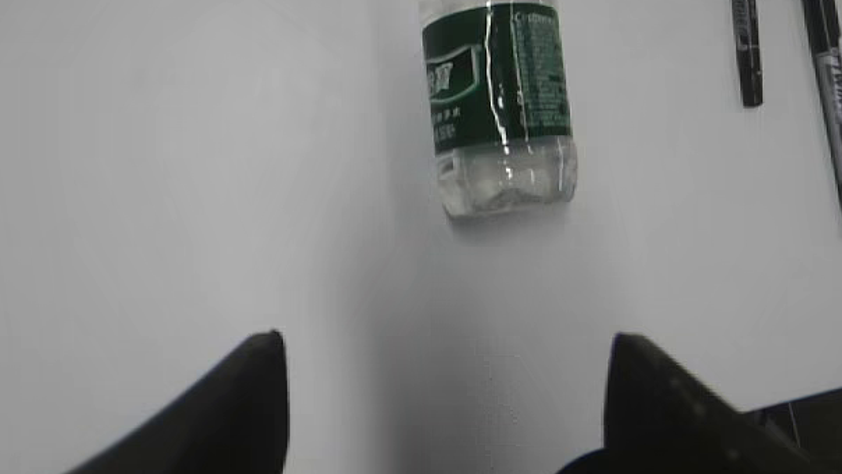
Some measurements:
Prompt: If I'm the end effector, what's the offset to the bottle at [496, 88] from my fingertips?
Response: Right: 22 mm, up: 21 mm, forward: 165 mm

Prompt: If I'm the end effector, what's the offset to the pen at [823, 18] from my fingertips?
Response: Right: 185 mm, up: 38 mm, forward: 245 mm

